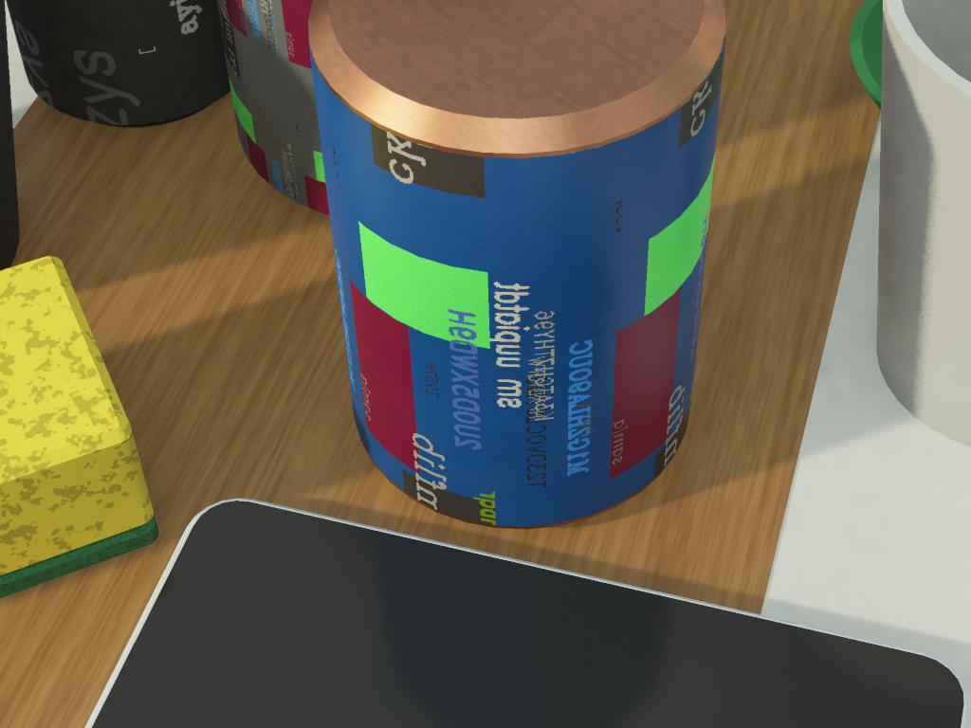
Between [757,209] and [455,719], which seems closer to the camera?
[455,719]

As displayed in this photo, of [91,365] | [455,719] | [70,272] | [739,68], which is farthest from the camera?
[739,68]

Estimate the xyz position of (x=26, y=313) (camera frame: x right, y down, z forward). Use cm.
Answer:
(-9.5, -1.0, 36.9)

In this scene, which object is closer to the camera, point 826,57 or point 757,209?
point 757,209

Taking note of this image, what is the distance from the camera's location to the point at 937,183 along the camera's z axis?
335mm

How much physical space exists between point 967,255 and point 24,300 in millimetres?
190

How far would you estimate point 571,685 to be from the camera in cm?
33.9

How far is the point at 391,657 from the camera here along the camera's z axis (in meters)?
0.344

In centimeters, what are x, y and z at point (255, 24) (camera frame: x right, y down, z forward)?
(-5.1, -7.6, 39.9)

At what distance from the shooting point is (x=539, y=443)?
349 mm

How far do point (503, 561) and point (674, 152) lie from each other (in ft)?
0.313

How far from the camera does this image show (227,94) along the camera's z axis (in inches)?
18.58

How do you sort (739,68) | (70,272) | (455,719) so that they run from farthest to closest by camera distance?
(739,68) > (70,272) > (455,719)

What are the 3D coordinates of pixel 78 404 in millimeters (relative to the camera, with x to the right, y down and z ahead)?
(-80, 8, 352)

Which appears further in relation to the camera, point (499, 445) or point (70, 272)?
point (70, 272)

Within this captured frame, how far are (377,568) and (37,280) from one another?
9.5 centimetres

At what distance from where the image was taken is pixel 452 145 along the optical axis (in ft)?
0.966

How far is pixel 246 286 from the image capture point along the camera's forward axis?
0.424m

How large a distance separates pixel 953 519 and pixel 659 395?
7.0 centimetres

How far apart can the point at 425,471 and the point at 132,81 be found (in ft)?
0.472

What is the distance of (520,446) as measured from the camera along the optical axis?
34.9 centimetres

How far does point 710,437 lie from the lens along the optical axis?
389mm

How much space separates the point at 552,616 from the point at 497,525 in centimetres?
2.7
